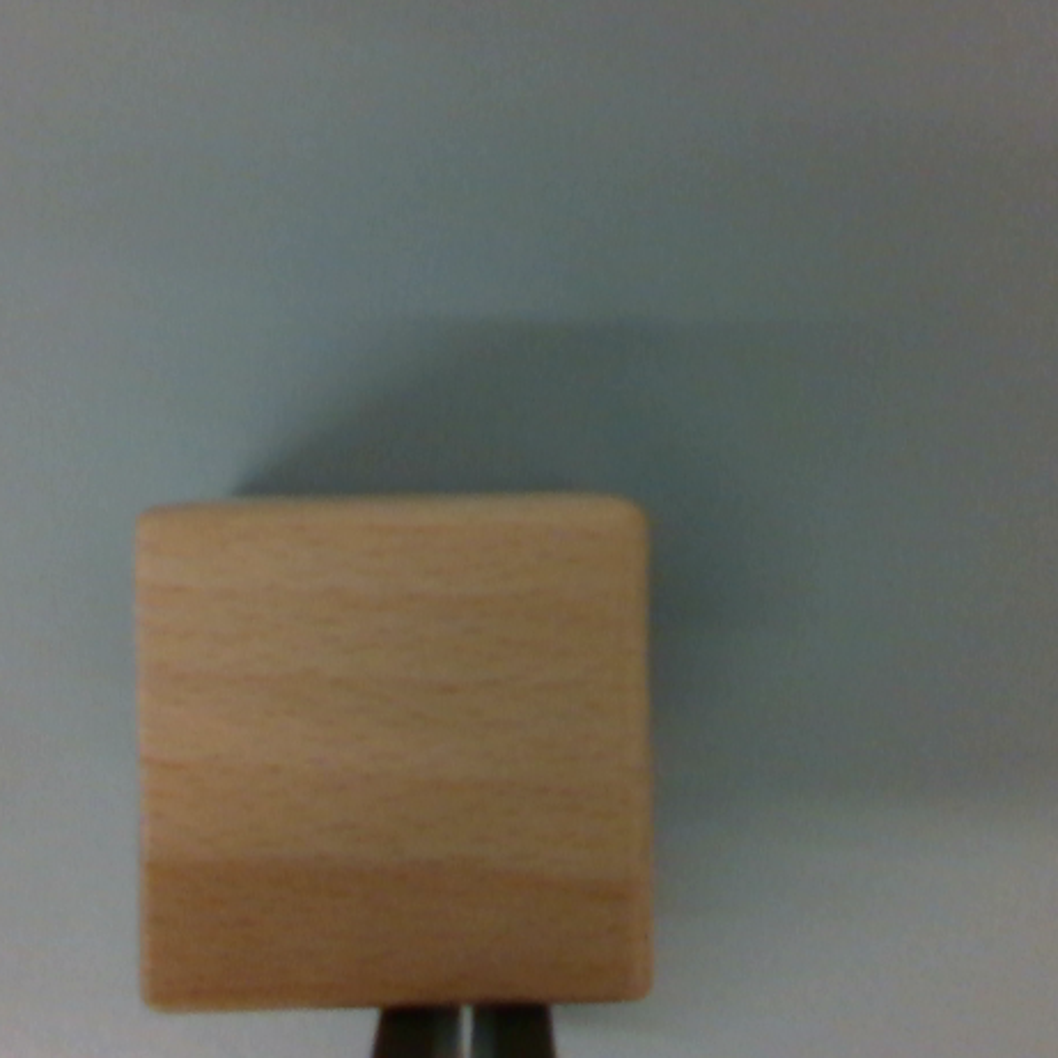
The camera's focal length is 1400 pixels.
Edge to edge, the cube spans 0.043 meters.
